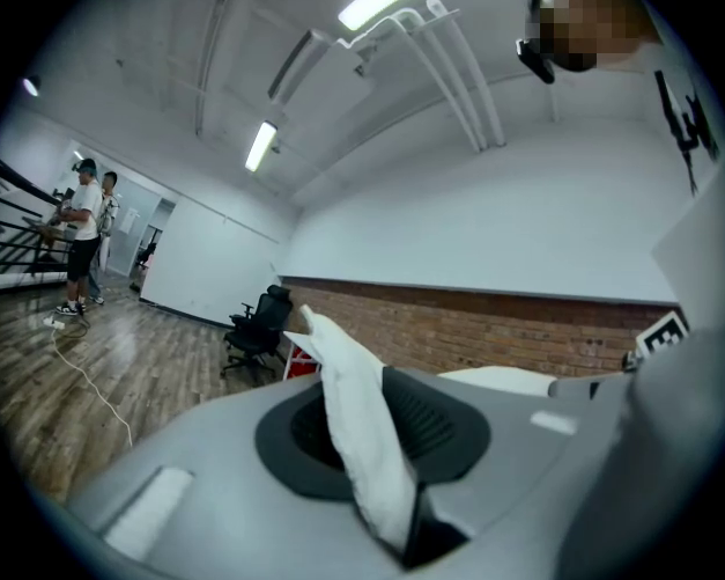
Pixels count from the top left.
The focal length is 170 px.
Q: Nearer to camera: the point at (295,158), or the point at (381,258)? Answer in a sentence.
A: That's the point at (381,258).
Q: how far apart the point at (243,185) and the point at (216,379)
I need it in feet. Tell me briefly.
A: Around 11.9 feet, point to point.
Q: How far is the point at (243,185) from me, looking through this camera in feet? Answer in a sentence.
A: The camera is 9.6 feet from the point at (243,185).
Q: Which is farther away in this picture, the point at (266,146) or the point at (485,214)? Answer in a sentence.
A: The point at (266,146) is the farther one.
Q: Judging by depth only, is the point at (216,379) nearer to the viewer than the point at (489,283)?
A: No
